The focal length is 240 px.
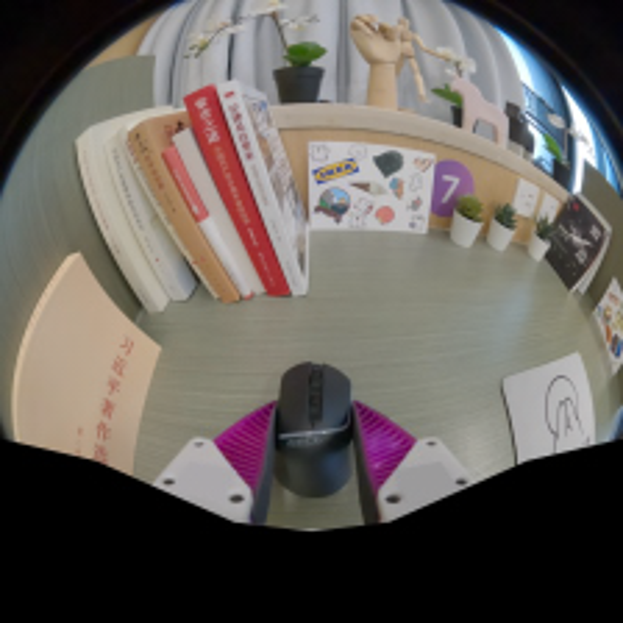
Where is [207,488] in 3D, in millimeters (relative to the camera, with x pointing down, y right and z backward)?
(64, -38, -63)

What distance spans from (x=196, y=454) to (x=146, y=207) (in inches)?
9.10

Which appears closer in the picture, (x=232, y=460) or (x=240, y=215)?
(x=232, y=460)

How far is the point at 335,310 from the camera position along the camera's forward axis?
26.7cm

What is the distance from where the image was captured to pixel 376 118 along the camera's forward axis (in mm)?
258

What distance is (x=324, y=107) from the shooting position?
0.820ft

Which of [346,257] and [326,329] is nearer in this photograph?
[326,329]

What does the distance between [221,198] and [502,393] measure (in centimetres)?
33.8

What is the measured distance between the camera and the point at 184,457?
0.260 feet

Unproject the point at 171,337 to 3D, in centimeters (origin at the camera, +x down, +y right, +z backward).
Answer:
(3.1, -16.1, -24.4)

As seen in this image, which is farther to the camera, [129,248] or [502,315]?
[502,315]

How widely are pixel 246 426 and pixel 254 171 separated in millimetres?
184

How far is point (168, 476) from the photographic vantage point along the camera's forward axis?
6.3 cm

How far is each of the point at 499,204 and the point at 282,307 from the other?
1.525 feet

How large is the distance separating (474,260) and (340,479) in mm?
380

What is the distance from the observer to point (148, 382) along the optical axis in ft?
0.669

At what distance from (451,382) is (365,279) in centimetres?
16.2

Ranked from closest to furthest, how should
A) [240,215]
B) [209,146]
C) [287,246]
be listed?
1. [209,146]
2. [240,215]
3. [287,246]

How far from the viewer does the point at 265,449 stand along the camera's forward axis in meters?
0.098

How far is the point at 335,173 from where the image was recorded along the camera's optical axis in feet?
1.058

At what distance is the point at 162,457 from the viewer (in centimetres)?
15.5

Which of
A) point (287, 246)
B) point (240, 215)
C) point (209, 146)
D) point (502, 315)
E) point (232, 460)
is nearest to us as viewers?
point (232, 460)

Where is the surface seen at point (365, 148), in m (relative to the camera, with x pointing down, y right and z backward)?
(-0.240, 0.079, -0.296)
